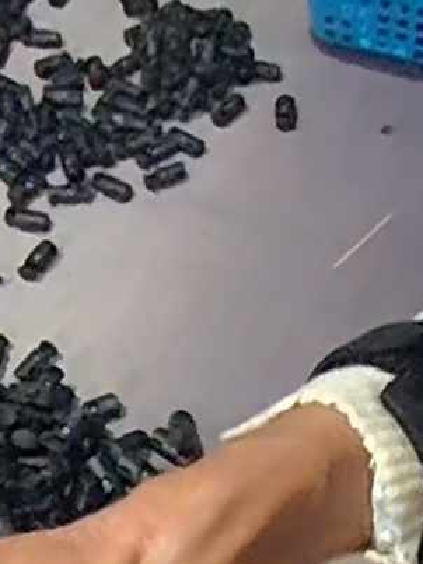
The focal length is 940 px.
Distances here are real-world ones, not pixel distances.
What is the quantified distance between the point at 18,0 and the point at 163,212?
0.807 feet

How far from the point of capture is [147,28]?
723mm

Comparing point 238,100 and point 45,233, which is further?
point 238,100

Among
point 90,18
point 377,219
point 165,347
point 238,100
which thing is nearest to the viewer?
point 165,347

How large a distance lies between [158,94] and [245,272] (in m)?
0.157

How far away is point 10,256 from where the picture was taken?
582 mm

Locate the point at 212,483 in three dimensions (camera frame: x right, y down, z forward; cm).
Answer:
(0.0, 4.4, 20.0)

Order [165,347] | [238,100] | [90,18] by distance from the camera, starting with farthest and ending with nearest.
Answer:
[90,18], [238,100], [165,347]

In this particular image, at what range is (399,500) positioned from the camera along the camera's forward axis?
21.6 cm

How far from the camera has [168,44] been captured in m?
0.703

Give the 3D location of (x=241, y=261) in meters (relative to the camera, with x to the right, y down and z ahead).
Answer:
(0.019, -0.012, 0.592)

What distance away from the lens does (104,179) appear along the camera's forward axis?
621 mm

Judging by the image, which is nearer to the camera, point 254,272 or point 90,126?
point 254,272

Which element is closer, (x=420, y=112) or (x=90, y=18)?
(x=420, y=112)

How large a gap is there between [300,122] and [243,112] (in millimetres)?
40

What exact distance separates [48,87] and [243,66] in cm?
13.7

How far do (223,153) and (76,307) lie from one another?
15.1 cm

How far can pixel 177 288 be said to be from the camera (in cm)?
57.8

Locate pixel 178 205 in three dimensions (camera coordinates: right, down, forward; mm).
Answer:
(-21, -48, 615)

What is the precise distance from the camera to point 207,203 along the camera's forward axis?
0.616m

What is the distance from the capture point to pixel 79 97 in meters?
0.673

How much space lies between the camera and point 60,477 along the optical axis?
455 millimetres

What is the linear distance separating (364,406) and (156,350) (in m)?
0.327
